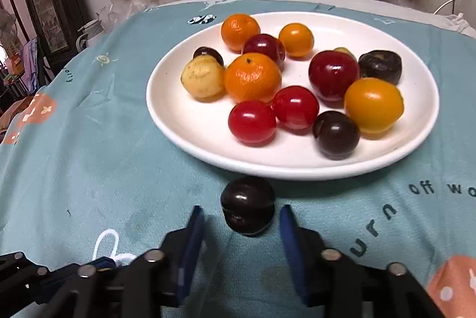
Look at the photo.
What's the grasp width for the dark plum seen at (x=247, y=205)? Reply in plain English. The true width of the dark plum seen at (x=247, y=205) is 27 mm.
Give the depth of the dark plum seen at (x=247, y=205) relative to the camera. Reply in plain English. The dark plum seen at (x=247, y=205) sits 108 mm from the camera.
